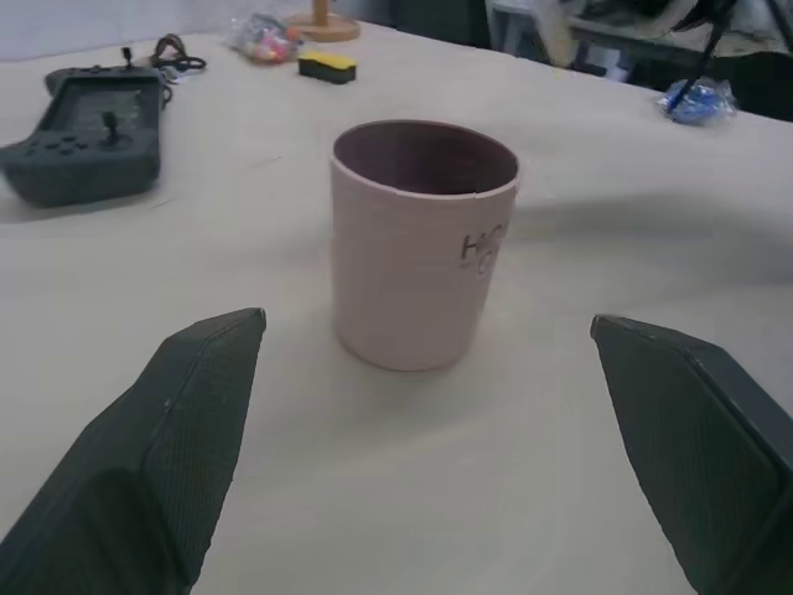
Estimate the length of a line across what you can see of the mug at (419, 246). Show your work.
True span ≈ 7.1 cm
Endpoints: (331, 246), (499, 246)
Apparent span = 499 - 331 = 168 px
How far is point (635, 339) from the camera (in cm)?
8.9
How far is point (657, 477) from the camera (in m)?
0.078
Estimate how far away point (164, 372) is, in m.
0.068
